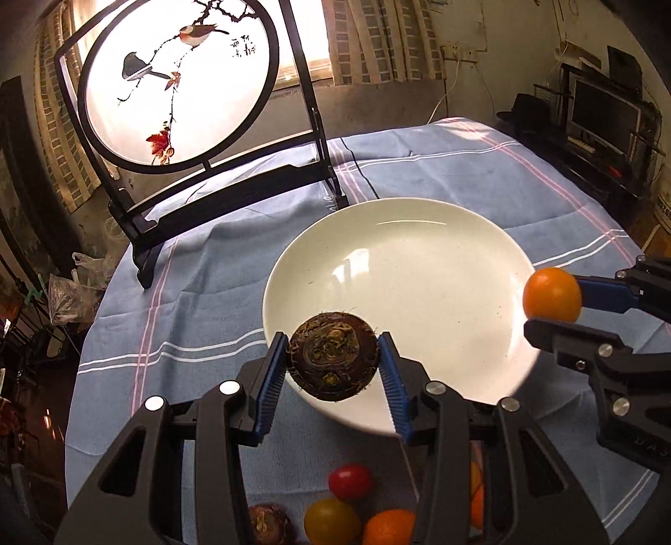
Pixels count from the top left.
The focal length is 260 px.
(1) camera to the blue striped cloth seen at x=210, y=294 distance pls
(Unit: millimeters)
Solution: 296mm.
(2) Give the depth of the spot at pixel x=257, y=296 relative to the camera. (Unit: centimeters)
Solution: 28.1cm.
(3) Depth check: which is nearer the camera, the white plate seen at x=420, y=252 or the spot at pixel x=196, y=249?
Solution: The white plate seen at x=420, y=252.
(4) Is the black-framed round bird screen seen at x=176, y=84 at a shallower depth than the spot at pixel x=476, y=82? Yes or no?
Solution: Yes.
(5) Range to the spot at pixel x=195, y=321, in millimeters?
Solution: 268mm.
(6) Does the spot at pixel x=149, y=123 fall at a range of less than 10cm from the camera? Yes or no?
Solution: No.
